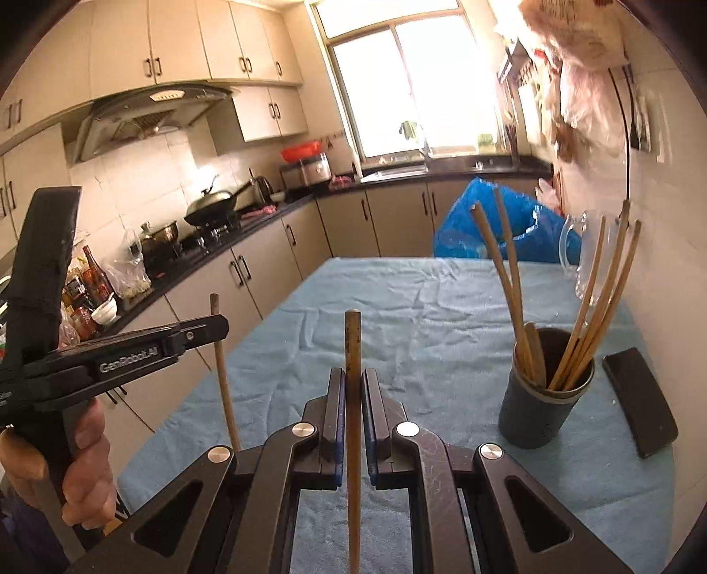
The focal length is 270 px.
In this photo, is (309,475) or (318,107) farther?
(318,107)

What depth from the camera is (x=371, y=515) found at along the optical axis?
19.5 centimetres

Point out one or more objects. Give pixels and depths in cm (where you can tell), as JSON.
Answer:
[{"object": "dark perforated holder cup", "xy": [541, 406], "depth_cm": 16.6}, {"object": "dark phone", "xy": [639, 402]}]

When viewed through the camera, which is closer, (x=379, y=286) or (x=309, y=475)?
(x=309, y=475)

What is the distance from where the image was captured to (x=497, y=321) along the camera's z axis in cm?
37.1

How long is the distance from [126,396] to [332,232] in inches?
59.58

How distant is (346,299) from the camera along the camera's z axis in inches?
20.89

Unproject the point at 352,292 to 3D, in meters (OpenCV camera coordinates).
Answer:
(0.008, -0.027, 0.548)

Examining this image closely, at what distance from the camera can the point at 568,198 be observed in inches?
30.86

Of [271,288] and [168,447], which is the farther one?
[271,288]

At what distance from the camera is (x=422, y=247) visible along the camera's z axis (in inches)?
60.86

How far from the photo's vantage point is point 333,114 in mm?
1732

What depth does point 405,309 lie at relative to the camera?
1.495 ft

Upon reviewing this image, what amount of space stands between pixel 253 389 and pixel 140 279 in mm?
827

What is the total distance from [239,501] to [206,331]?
0.441 feet

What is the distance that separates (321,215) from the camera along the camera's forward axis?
5.618 feet

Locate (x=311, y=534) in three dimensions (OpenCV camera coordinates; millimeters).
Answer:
(-35, 214, 185)

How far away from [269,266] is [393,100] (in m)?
1.556
